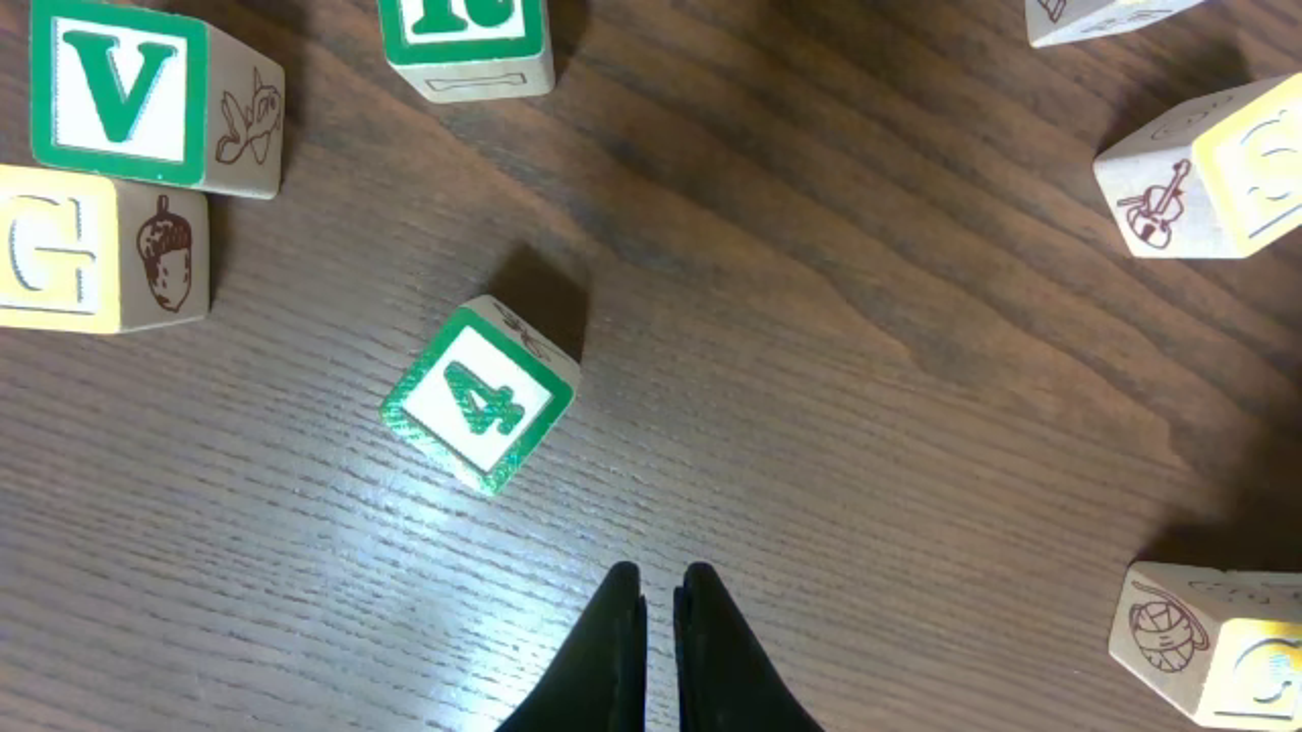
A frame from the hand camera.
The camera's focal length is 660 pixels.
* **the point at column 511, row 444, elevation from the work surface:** 1 inch
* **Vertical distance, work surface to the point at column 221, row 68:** 1 inch
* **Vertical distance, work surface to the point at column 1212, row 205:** 1 inch
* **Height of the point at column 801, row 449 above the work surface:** 0 inches
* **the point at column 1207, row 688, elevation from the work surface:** 1 inch
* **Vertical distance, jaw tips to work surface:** 3 inches
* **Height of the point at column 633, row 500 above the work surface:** 0 inches
